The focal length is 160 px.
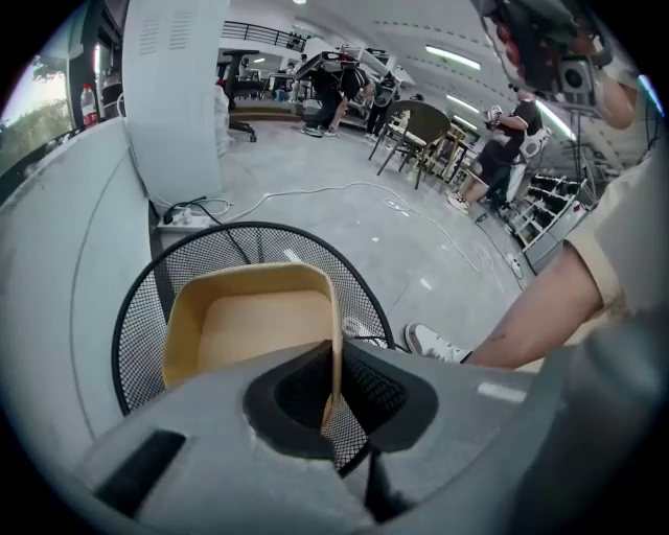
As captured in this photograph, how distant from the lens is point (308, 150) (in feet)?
3.953

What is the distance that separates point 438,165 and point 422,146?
1.884 m

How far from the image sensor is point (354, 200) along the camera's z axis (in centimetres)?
82.7

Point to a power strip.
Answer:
(186, 216)

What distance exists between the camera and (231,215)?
20.71 inches

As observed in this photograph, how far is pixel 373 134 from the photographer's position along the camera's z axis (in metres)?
2.554

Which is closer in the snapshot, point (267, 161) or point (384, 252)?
point (384, 252)

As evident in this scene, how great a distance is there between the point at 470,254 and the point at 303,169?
126.6 cm

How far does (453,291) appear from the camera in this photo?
0.607 meters

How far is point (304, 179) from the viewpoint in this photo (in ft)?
2.734

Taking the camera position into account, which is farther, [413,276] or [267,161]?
[267,161]

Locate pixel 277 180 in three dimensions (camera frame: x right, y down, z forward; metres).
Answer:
(-0.307, -0.454, 0.760)

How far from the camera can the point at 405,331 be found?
0.431m

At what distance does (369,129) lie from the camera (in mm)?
2505

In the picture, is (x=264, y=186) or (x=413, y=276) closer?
(x=413, y=276)

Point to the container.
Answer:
(246, 325)

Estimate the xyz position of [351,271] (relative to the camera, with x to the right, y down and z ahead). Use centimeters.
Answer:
(1.8, 0.7, 16.2)

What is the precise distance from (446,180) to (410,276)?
2926 millimetres

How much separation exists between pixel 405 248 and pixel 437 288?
22.9 centimetres
